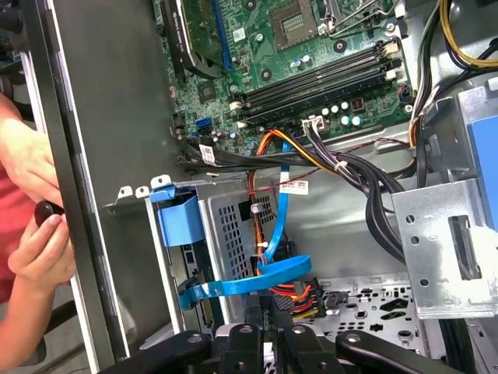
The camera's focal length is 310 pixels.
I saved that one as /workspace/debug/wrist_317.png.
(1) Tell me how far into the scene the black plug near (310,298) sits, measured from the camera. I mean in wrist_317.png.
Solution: Relative to the camera, the black plug near (310,298) sits at a depth of 27.4 cm.
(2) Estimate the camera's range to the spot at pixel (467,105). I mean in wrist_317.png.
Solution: Measured from the camera, the spot at pixel (467,105) is 13.1 cm away.
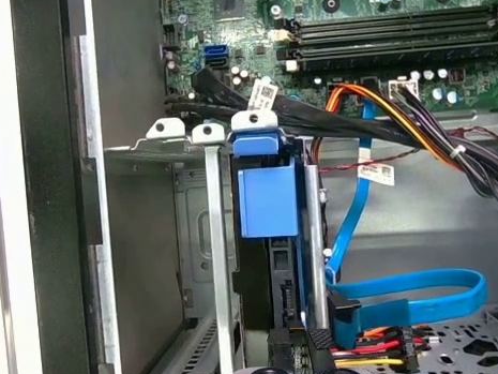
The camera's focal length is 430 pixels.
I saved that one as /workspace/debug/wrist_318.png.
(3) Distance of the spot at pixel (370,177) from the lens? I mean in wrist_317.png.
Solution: The camera's distance to the spot at pixel (370,177) comes out to 21.9 cm.
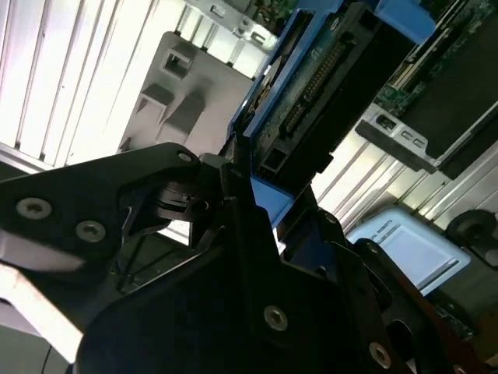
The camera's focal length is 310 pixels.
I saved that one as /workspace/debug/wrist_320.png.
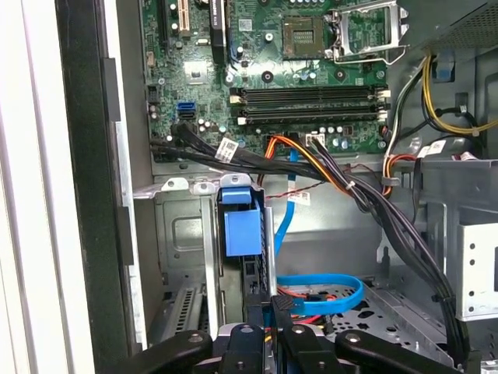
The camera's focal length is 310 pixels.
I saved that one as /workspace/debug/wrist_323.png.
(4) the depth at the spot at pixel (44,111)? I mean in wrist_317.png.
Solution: By my estimate, the spot at pixel (44,111) is 22.8 cm from the camera.
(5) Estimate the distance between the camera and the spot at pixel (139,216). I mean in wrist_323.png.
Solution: Along the camera's viewing axis, the spot at pixel (139,216) is 26.2 cm out.
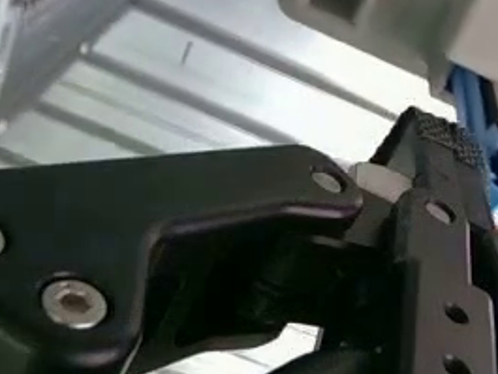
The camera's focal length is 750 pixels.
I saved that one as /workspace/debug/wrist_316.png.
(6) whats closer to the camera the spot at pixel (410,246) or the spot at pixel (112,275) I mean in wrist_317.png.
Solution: Depth-wise, of the spot at pixel (410,246) and the spot at pixel (112,275), the nearer is the spot at pixel (410,246).
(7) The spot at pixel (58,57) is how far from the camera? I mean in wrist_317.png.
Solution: Measured from the camera, the spot at pixel (58,57) is 22.5 cm away.
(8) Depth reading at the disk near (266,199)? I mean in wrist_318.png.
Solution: From the lens, the disk near (266,199) is about 16.0 cm away.
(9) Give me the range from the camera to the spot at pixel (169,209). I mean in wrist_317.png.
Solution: Seen from the camera, the spot at pixel (169,209) lies at a depth of 20.7 cm.
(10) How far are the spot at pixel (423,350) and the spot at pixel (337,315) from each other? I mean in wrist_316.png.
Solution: In the real scene, the spot at pixel (423,350) and the spot at pixel (337,315) are separated by 3.1 cm, point to point.
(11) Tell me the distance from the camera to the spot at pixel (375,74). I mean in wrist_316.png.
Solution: The spot at pixel (375,74) appears at a camera distance of 37.4 cm.
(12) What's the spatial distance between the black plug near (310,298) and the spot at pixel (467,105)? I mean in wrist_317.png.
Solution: In the real scene, the black plug near (310,298) and the spot at pixel (467,105) are separated by 19.8 cm, point to point.
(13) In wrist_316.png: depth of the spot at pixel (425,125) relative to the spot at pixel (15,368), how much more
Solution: Compared with the spot at pixel (15,368), the spot at pixel (425,125) is farther from the lens by 8.9 cm.
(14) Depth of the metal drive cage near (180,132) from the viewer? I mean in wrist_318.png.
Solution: By my estimate, the metal drive cage near (180,132) is 16.3 cm from the camera.
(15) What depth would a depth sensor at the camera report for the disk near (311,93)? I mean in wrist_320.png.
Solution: The disk near (311,93) appears at a camera distance of 11.7 cm.
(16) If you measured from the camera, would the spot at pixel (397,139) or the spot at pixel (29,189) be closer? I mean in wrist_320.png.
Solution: Between the spot at pixel (397,139) and the spot at pixel (29,189), the lens is nearest to the spot at pixel (29,189).
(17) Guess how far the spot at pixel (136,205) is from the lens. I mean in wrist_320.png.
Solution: Looking through the camera, the spot at pixel (136,205) is about 9.4 cm away.
